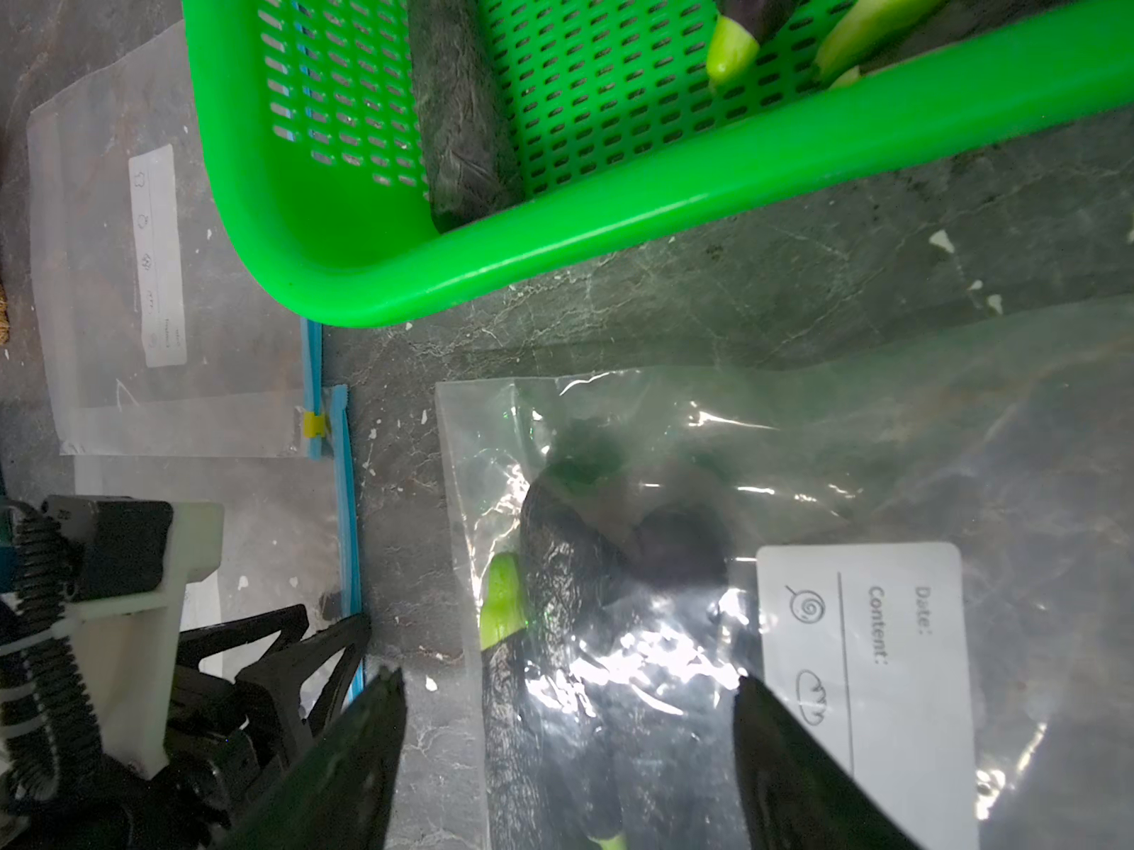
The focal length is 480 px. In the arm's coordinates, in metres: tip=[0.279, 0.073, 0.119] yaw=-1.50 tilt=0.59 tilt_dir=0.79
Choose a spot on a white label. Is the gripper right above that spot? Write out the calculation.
White label: at (860, 609)
Going straight down, the gripper lands at: (668, 573)
Gap right in the picture ≈ 0.059 m
Gap up in the picture ≈ 0.000 m
Picture right, in the arm's axes = (cos(yaw), sin(yaw)) = (cos(-1.50), sin(-1.50)) = (0.071, -0.997)
Picture up, in the arm's axes = (-sin(yaw), cos(yaw)) = (0.997, 0.071)
Move = gap right × picture right + gap up × picture up = 0.059 × (0.071, -0.997) + 0.000 × (0.997, 0.071) = (0.004, -0.059) m
New position = tip + move = (0.279, 0.073) + (0.004, -0.059) = (0.283, 0.014) m
Distance to move = √(0.004² + (-0.059)²) = 0.059 m
Lined up (within 0.02 m)? 0.059 ≥ 0.02, so no
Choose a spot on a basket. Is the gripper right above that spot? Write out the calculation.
Basket: at (302, 101)
Going straight down, the gripper lands at: (668, 573)
Gap right in the picture ≈ -0.118 m
Gap up in the picture ≈ 0.153 m
Picture right, in the arm's axes = (cos(yaw), sin(yaw)) = (cos(-1.50), sin(-1.50)) = (0.071, -0.997)
Picture up, in the arm's axes = (-sin(yaw), cos(yaw)) = (0.997, 0.071)
Move = gap right × picture right + gap up × picture up = -0.118 × (0.071, -0.997) + 0.153 × (0.997, 0.071) = (0.144, 0.129) m
New position = tip + move = (0.279, 0.073) + (0.144, 0.129) = (0.423, 0.202) m
Distance to move = √(0.144² + 0.129²) = 0.193 m
Lined up (within 0.02 m)? 0.193 ≥ 0.02, so no
